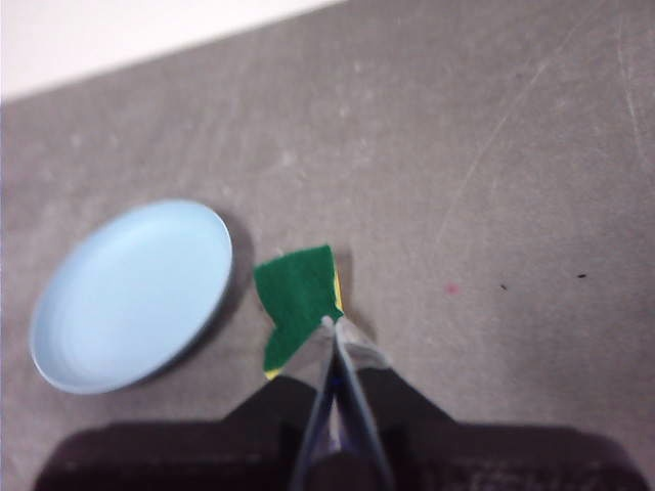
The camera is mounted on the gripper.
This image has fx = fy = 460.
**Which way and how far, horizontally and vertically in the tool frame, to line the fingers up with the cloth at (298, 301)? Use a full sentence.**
Aligning the claw with the cloth at (298, 301) in the gripper frame takes 27 millimeters left and 92 millimeters down.

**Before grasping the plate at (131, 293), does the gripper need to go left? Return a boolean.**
true

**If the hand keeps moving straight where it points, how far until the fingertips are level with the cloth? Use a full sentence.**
Ignoring sideways offset, the cloth is ahead of the fingertips along the tool axis by 191 millimeters.

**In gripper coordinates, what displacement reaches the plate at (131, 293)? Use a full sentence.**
The hand-frame displacement from the fingertips to the plate at (131, 293) is 194 millimeters left, 131 millimeters down and 281 millimeters forward.

